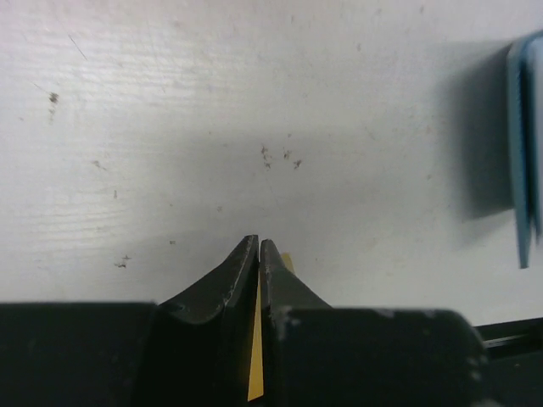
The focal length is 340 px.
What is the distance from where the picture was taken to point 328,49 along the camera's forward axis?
164mm

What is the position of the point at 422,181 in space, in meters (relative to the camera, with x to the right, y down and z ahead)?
(0.089, -0.015, 0.194)

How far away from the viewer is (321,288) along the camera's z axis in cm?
19.5

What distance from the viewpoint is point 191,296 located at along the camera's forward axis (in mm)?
83

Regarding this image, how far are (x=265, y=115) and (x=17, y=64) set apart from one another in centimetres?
10.7

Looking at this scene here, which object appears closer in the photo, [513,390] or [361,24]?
[361,24]

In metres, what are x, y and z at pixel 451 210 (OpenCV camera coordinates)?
(0.112, 0.002, 0.203)

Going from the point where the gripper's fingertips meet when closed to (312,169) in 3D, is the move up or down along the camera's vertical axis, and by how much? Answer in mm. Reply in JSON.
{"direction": "up", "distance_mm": 37}

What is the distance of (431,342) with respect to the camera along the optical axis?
0.031 meters

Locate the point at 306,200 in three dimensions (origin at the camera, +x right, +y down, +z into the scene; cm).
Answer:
(2.0, -0.4, 18.0)

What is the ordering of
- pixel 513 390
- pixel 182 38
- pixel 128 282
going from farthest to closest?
pixel 513 390 > pixel 128 282 > pixel 182 38

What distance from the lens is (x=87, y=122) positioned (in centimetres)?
14.7

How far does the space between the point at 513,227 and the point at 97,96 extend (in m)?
0.256

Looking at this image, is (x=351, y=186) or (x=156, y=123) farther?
(x=351, y=186)

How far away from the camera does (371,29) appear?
0.166 meters

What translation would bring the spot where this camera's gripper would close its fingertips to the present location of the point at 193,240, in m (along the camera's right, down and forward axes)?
(-0.034, 0.000, 0.021)

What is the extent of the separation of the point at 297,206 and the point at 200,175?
0.053 metres

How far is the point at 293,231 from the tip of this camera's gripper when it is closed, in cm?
3.8

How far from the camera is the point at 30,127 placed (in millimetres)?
142

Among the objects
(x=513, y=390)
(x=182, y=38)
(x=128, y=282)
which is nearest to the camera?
(x=182, y=38)

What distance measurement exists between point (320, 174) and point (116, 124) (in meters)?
0.102

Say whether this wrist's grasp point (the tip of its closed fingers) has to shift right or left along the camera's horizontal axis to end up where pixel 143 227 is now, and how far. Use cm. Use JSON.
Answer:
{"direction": "left", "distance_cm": 5.7}

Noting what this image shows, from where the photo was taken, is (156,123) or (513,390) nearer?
(156,123)

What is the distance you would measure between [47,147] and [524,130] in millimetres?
232

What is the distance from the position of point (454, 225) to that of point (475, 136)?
2.13 inches

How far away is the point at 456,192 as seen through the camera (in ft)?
0.659

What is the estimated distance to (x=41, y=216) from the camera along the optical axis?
5.97 inches
